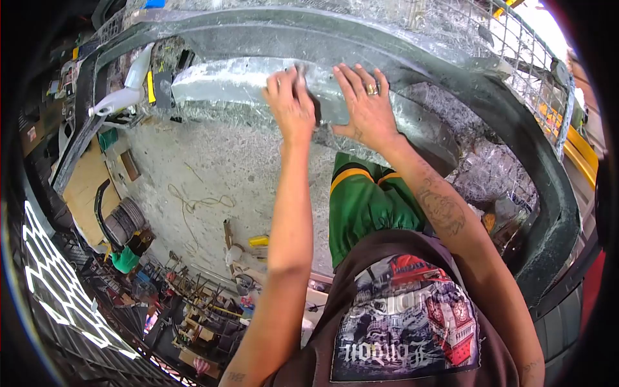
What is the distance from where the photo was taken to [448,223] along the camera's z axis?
24.4cm

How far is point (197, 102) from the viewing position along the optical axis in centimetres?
48.7

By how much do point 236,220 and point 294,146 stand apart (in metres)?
1.833

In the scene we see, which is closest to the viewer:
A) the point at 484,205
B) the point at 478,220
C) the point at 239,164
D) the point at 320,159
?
the point at 478,220

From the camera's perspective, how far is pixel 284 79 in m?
0.292

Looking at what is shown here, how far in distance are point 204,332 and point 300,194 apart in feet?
15.447

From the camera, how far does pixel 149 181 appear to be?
2186mm

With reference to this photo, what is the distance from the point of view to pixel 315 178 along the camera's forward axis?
56.82 inches

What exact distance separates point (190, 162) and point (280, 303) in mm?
1901

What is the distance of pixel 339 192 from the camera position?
0.609m

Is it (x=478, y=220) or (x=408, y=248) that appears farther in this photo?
(x=408, y=248)

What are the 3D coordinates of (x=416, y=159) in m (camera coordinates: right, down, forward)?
(0.185, -0.072, 0.298)

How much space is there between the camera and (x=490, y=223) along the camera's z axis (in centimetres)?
37.1

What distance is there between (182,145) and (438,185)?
79.96 inches

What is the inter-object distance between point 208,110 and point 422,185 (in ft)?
1.921

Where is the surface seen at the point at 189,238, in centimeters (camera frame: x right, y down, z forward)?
(-194.0, 60.8, 277.7)

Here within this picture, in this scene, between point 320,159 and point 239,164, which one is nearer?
point 320,159

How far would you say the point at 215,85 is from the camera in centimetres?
37.6

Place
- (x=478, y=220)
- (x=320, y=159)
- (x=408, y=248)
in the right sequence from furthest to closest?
1. (x=320, y=159)
2. (x=408, y=248)
3. (x=478, y=220)

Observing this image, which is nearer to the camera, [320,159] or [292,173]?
[292,173]

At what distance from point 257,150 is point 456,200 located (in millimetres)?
1393

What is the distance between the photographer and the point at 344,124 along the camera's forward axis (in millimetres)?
360

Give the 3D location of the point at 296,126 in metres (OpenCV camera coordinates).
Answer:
(-0.020, -0.128, 0.324)
